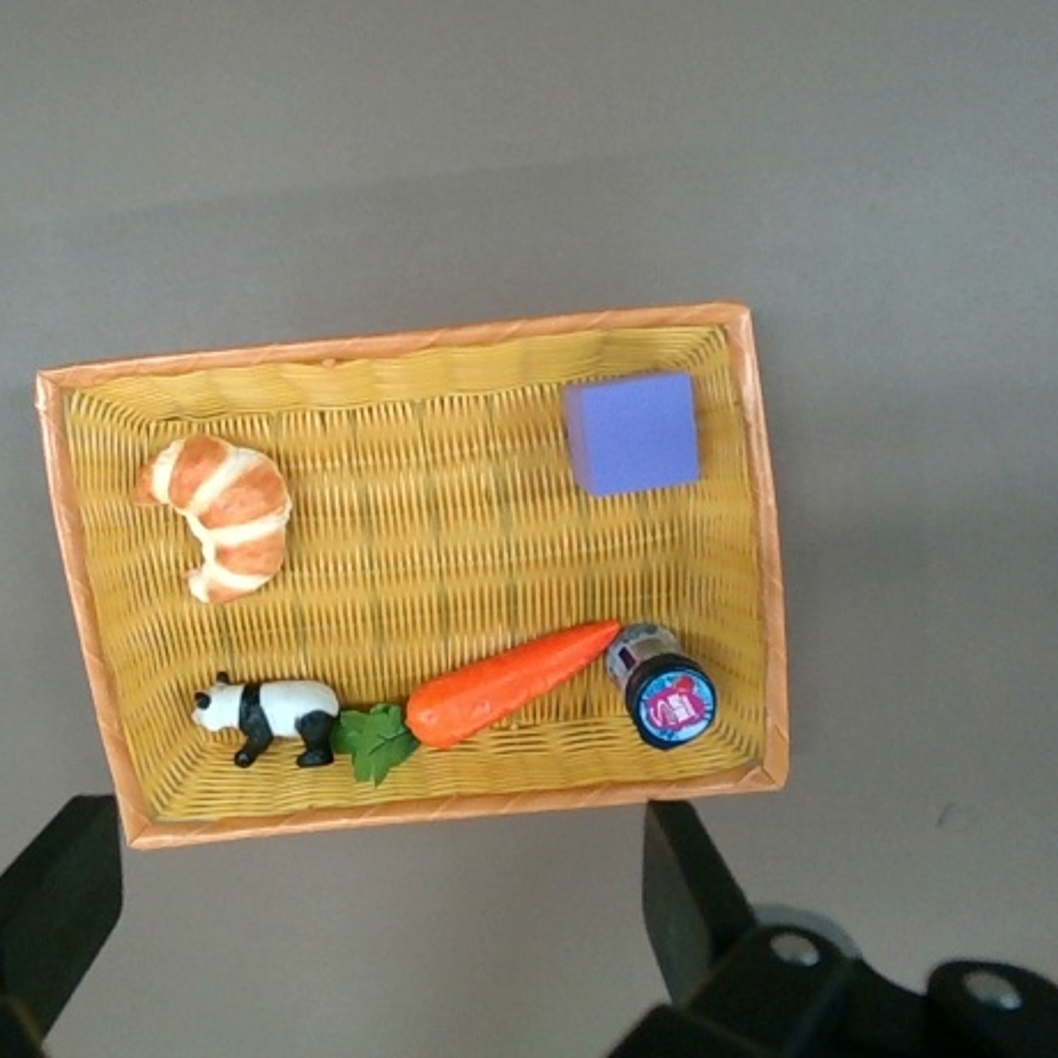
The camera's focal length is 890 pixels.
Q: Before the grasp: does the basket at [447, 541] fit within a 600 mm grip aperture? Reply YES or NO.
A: YES.
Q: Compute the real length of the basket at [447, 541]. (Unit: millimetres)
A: 397 mm.
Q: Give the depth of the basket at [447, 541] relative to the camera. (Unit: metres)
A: 0.562 m.
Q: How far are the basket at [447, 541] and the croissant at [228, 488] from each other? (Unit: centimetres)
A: 14.0 cm.
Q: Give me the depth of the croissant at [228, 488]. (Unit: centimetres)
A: 50.9 cm.
